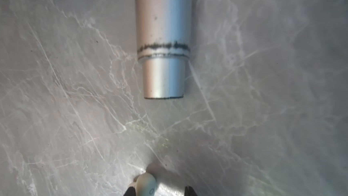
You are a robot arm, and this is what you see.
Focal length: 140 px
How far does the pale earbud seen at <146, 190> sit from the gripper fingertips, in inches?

Around 0.4 in.

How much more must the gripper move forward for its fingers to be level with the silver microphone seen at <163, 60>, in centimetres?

Around 1.4 cm.

